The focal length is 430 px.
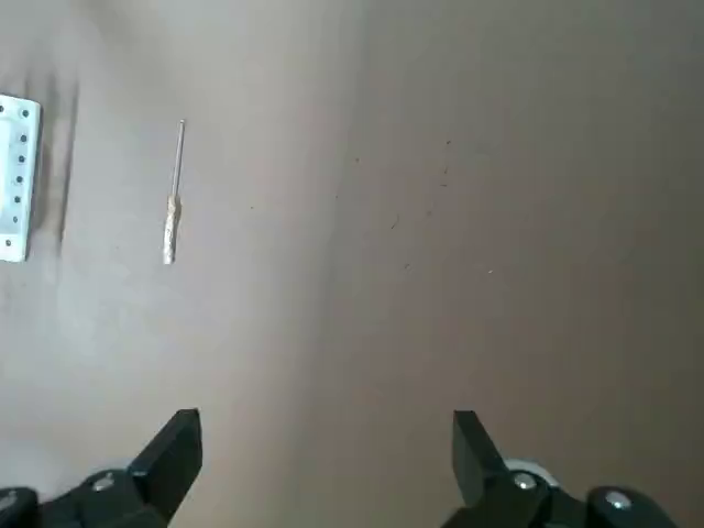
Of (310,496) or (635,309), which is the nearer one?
(635,309)

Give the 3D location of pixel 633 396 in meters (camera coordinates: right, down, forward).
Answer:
(0.390, 0.183, 0.589)

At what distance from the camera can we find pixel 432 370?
0.595 m

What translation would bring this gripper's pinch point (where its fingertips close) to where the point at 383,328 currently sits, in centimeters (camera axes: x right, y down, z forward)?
(5.0, 3.2, 43.6)

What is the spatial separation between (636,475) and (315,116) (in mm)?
674

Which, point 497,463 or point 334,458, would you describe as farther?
point 334,458

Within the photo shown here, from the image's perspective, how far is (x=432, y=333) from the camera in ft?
1.936

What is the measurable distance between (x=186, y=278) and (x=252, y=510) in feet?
1.167

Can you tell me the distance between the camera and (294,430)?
611mm

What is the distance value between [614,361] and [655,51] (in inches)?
16.20

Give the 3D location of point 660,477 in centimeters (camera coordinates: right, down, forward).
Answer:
(43.5, 30.1, 60.0)

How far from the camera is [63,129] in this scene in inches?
22.75

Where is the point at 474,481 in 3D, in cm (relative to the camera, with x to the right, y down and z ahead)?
(3.2, 5.7, 11.2)

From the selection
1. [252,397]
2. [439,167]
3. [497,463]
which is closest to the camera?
[497,463]

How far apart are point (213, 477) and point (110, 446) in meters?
0.160

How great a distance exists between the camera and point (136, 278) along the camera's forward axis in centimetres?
59.6

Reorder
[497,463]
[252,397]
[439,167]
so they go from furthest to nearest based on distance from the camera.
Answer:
[252,397] → [439,167] → [497,463]

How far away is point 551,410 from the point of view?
59.5 cm

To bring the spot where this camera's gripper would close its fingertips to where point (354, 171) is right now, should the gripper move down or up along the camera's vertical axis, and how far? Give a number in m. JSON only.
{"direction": "up", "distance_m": 0.182}

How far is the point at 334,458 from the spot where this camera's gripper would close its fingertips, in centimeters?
50.9

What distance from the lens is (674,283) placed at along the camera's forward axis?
0.572 m

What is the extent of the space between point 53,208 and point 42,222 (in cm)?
2.6

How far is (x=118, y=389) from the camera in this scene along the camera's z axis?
2.012 feet

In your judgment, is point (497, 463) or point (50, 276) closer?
point (497, 463)

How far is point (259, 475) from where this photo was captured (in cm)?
61.9

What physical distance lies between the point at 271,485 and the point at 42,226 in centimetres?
49.3

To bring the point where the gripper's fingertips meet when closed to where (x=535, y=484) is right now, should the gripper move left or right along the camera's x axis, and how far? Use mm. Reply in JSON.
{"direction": "right", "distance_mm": 49}
